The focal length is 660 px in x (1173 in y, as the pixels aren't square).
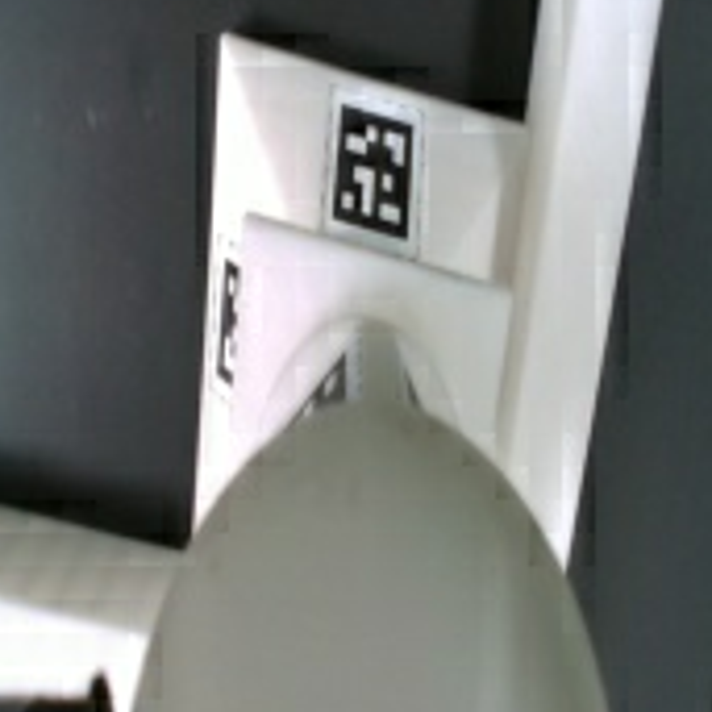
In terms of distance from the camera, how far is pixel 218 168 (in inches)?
7.28

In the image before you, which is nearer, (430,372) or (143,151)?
(430,372)

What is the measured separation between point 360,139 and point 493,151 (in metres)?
0.037

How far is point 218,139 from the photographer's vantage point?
0.183 meters

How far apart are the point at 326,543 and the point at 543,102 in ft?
0.416

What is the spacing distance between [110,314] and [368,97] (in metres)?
0.086

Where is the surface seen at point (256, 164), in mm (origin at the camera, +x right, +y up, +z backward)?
(-27, 29, -180)

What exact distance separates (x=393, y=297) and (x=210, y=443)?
0.278 ft

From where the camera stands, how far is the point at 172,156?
19.2cm

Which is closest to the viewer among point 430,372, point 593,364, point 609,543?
point 430,372

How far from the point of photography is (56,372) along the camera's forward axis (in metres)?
0.202

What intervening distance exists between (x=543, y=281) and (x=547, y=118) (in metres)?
0.024

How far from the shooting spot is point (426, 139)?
18.0 cm

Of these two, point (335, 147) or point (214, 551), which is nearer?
point (214, 551)

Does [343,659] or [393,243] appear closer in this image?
[343,659]

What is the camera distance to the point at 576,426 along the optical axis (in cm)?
17.3

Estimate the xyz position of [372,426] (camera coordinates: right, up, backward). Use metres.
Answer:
(0.002, -0.005, -0.080)

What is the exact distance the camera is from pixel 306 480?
0.246 feet

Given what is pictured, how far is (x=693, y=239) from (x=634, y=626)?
75 mm

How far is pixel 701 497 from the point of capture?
21.3 centimetres

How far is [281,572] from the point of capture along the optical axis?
0.230ft

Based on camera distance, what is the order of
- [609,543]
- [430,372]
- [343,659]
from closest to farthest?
[343,659] < [430,372] < [609,543]

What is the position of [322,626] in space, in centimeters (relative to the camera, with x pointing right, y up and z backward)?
(-0.3, -1.6, -6.8)
